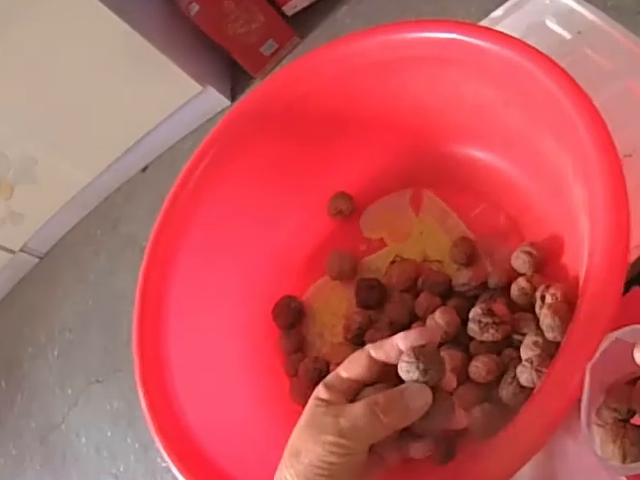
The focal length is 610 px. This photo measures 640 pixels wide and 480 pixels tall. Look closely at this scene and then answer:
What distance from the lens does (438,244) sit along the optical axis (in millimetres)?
652

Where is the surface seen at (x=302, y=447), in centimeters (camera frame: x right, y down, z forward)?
(-1.5, 12.8, 37.3)

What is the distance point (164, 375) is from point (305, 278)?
0.205 metres

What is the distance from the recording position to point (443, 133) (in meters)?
0.645

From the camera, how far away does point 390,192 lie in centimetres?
70.6

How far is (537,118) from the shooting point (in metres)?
0.529

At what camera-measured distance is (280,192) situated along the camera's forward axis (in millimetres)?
707

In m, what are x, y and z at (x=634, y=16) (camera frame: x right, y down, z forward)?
(0.553, -0.462, 1.018)

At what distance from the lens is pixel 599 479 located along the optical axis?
455 millimetres

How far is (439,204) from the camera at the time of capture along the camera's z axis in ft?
2.185

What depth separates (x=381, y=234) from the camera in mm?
701

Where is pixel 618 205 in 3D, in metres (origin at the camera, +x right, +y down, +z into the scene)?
(0.208, -0.030, 0.398)

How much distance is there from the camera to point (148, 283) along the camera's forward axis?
2.142ft

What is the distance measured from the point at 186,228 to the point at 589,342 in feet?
1.493
